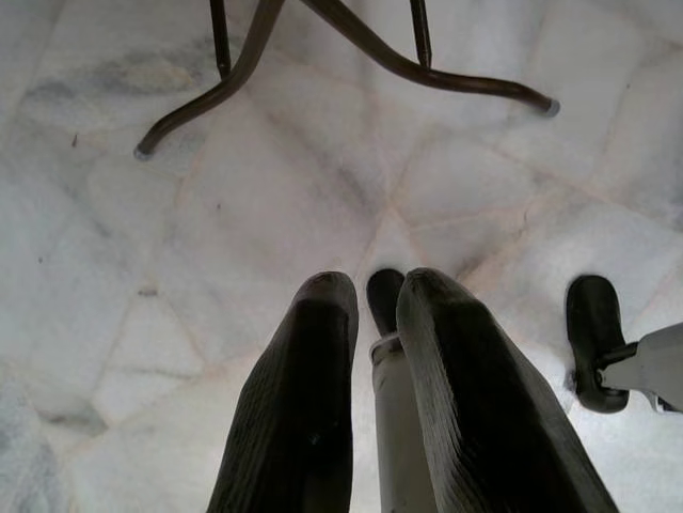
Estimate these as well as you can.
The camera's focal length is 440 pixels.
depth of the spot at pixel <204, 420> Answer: 67.8 centimeters
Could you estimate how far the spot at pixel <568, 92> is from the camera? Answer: 64.0 centimeters
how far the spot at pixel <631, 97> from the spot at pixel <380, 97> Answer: 37.0 centimeters
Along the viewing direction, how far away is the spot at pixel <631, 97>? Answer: 63.3 centimeters
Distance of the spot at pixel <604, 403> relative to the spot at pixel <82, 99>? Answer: 92.7 centimeters
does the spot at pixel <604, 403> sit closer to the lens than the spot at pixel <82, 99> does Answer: yes
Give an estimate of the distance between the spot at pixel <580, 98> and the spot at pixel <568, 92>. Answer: 2.0 centimeters
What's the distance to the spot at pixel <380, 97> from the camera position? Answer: 65.9 centimeters
